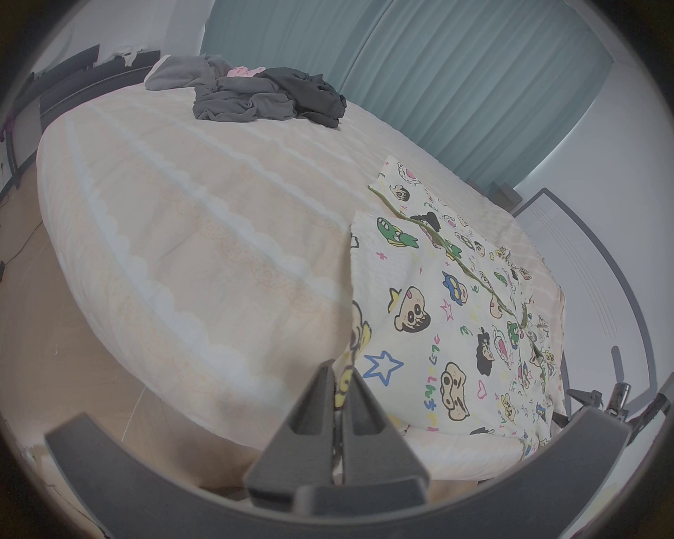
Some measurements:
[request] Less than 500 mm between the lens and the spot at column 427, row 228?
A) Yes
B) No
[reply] A
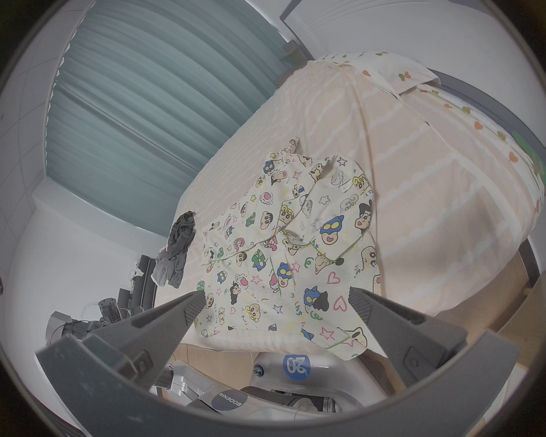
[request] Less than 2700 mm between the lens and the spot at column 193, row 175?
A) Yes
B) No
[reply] A
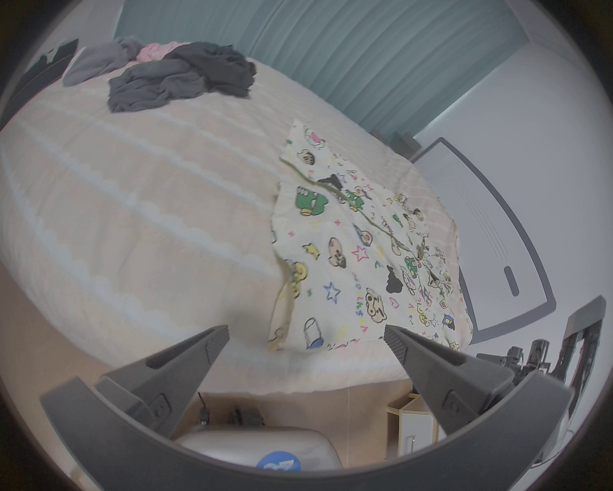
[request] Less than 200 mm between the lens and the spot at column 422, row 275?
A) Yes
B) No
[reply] B
